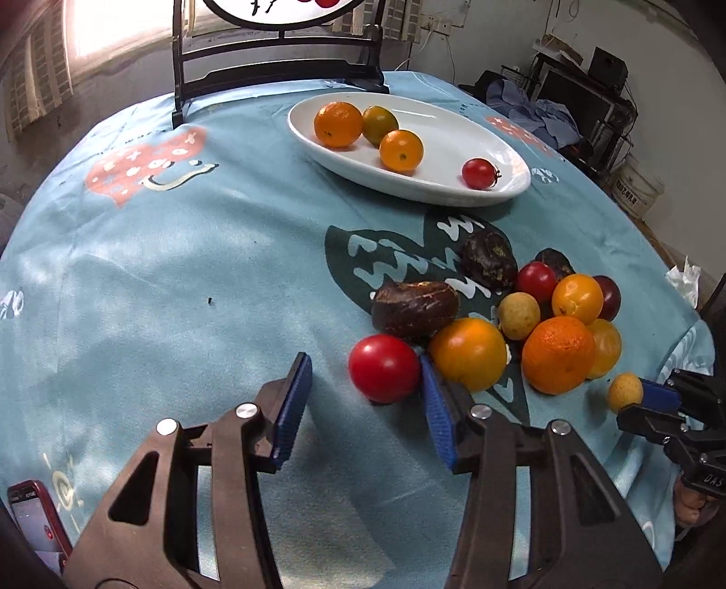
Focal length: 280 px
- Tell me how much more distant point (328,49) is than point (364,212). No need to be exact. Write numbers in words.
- fifty-eight centimetres
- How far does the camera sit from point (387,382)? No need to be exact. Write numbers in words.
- ten centimetres
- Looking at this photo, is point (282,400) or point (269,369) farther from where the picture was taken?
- point (269,369)
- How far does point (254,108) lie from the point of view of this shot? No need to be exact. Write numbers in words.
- thirty centimetres
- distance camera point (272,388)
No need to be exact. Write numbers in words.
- nine centimetres
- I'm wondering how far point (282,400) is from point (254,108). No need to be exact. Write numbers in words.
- thirty-seven centimetres
